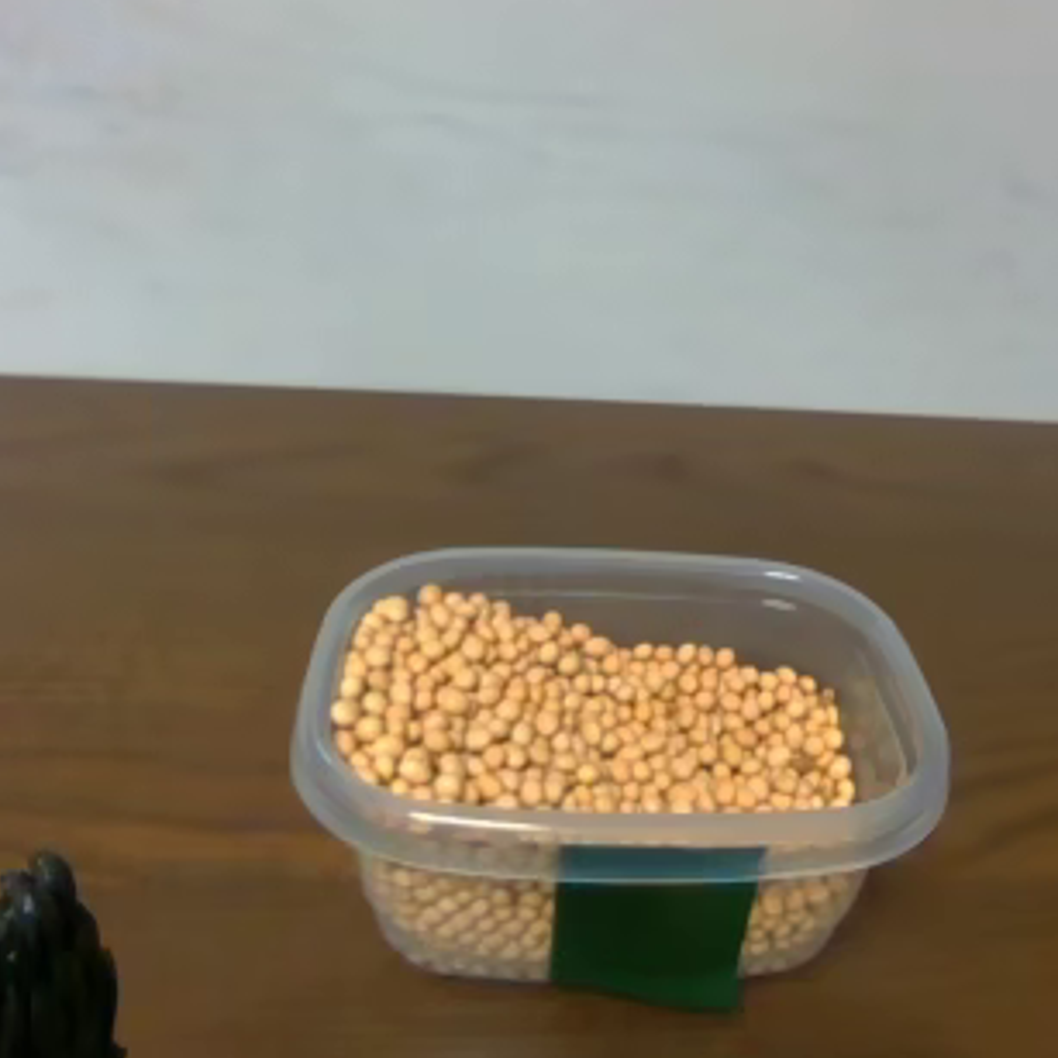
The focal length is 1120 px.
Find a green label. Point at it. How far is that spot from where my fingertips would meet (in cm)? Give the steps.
Where the fingertips would meet: at (635, 984), depth ~ 9.5 cm
Green label: at (649, 918), depth ~ 26.1 cm
Forward = object depth - fingertip depth = 26.1 - 9.5 = 16.6 cm
Right of the fingertips ~ 0.3 cm
Down from the fingertips ~ 4.6 cm
Straight-line distance = sqrt(forward**2 + right**2 + down**2) = sqrt(16.6**2 + 0.3**2 + 4.6**2) = 17.2 cm
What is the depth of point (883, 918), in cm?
31.7
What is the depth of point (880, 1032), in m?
0.284
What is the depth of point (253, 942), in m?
0.291
